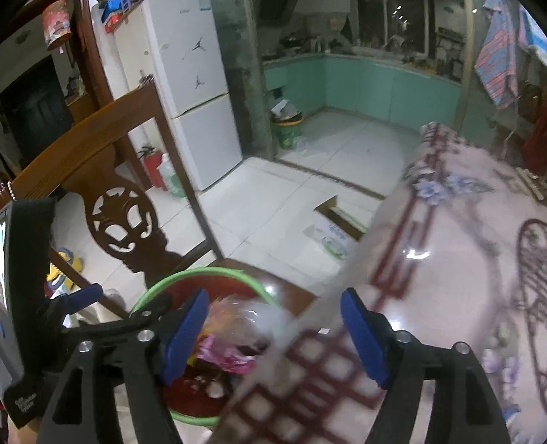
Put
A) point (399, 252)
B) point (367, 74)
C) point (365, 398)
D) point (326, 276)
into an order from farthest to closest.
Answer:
point (367, 74) → point (326, 276) → point (399, 252) → point (365, 398)

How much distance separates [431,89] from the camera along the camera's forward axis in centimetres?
157.8

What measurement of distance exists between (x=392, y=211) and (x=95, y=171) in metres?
0.543

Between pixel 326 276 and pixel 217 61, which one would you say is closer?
pixel 326 276

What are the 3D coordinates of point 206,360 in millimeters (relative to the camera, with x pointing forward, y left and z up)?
(337, 122, -248)

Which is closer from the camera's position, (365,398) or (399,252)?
(365,398)

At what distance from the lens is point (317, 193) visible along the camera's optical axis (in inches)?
57.58

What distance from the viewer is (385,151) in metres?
1.785

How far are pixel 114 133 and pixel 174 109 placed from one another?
3.239ft

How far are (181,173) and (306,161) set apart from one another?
1.387 m

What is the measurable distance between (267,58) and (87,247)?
2191 mm

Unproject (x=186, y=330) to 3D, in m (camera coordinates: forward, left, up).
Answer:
(0.084, 0.038, -0.047)

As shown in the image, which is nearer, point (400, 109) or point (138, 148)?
point (138, 148)

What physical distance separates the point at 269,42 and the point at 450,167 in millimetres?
2529

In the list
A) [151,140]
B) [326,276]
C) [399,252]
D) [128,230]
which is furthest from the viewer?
[151,140]

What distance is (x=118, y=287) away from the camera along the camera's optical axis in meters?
1.121

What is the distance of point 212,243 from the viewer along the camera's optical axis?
2.084 feet

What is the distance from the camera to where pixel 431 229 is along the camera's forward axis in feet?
0.828

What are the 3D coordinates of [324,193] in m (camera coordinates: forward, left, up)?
(1.460, -0.337, 0.192)

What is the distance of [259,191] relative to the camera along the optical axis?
1549 millimetres

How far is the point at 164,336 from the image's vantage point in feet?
0.236

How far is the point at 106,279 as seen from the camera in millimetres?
1173

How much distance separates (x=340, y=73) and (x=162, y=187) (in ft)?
7.384
